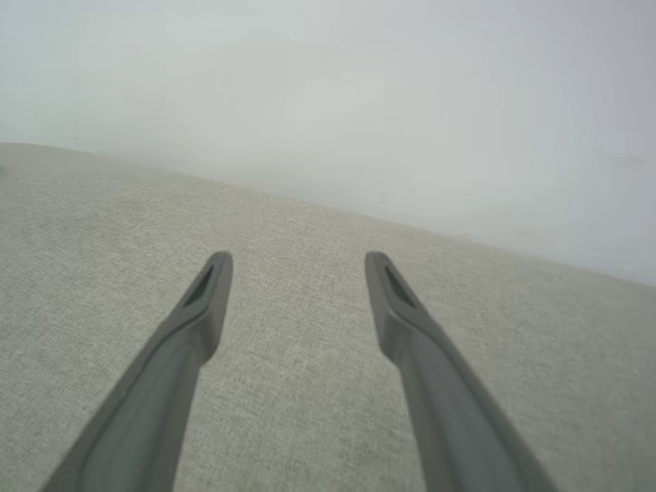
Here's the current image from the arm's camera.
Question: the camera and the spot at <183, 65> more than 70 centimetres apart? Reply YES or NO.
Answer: NO

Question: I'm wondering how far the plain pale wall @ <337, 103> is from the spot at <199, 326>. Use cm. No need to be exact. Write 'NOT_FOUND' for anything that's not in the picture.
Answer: 44 centimetres

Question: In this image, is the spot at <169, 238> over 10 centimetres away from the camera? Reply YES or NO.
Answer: YES

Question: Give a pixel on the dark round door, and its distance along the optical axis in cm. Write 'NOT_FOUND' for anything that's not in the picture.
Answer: NOT_FOUND

